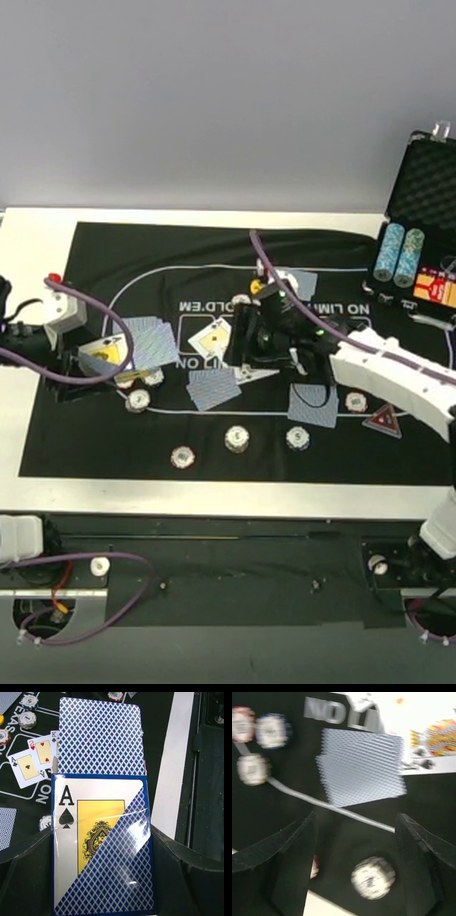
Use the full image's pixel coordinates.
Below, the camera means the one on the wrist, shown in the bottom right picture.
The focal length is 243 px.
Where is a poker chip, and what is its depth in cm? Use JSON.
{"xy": [373, 877], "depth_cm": 25.0}
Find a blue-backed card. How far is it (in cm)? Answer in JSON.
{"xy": [361, 767], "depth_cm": 25.7}
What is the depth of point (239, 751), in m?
0.325
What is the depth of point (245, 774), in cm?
30.5
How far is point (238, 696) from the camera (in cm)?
30.6
